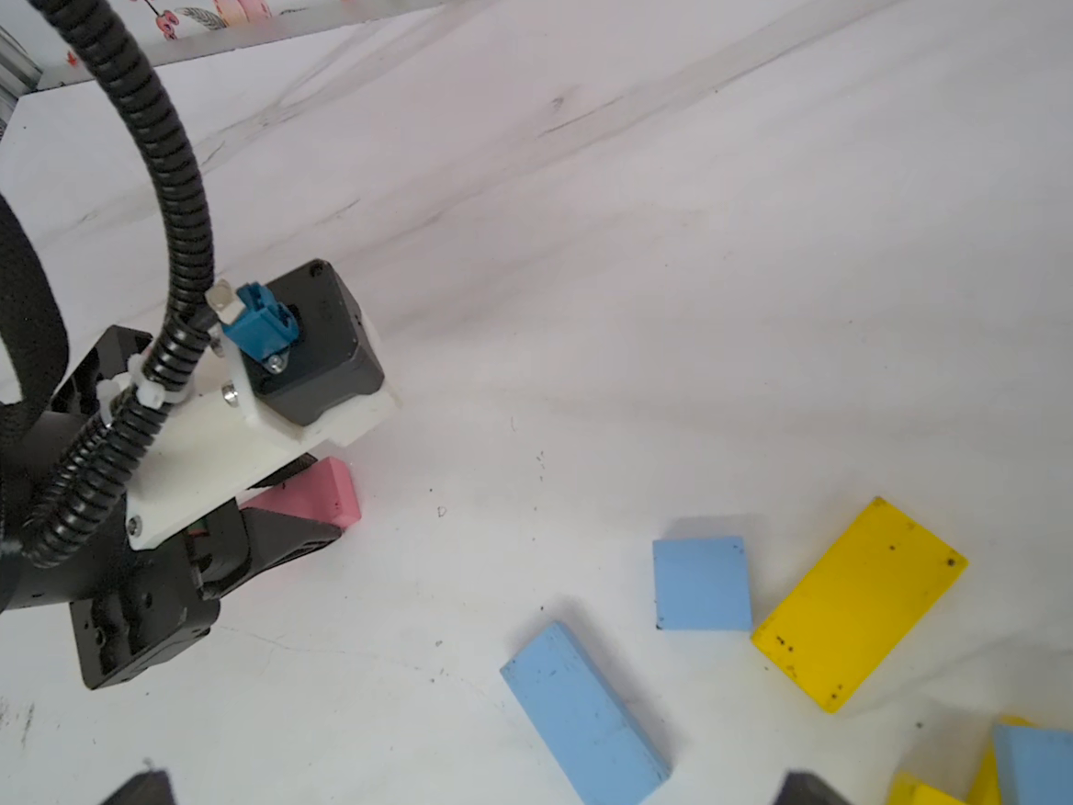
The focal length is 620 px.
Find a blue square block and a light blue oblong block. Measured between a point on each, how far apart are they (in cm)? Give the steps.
Blue square block: at (701, 583), depth ≈ 21.3 cm
Light blue oblong block: at (584, 724), depth ≈ 21.5 cm
Offset across the image ≈ 6.1 cm
Depth offset = 21.5 - 21.3 = 0.2 cm
Straight-line distance = √(offset across the image² + depth offset²) = √(6.1² + 0.2²) = 6.1 cm
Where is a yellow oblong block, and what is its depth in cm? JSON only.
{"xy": [857, 602], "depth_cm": 19.4}
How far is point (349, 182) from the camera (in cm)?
35.4
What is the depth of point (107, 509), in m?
0.156
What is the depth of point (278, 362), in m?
0.163
